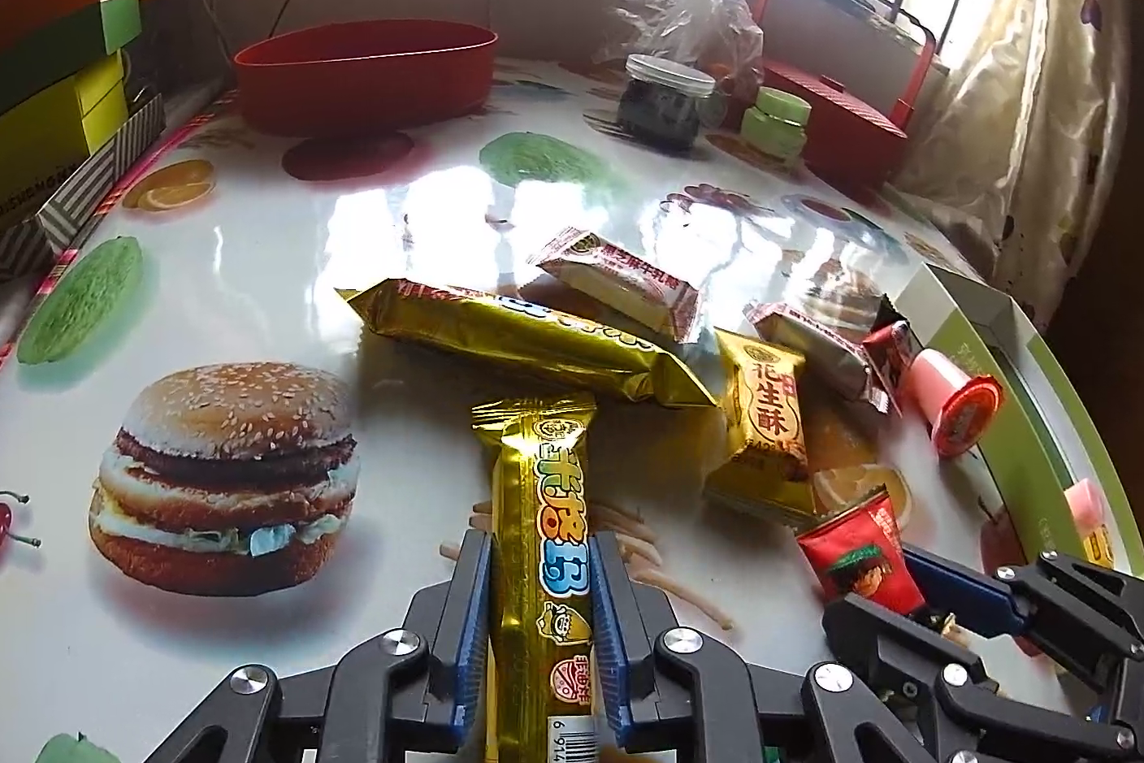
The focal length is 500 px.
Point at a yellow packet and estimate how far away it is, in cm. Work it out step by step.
Location: (517, 334)
Opposite edges: (519, 371), (537, 305)
Span in pixels = sqrt((537 - 519)^2 + (371 - 305)^2) = 68 px
Actual span: about 2.1 cm
Depth = focal length * actual span / span in pixels = 500 * 2.1 / 68 = 15.4 cm
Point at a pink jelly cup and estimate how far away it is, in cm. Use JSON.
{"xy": [959, 404], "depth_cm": 15.7}
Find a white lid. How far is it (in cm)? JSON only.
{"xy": [657, 70], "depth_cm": 28.9}
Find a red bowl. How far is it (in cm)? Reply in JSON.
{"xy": [359, 77], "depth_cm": 24.5}
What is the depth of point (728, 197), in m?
0.288
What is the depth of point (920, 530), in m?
0.153
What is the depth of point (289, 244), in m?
0.197
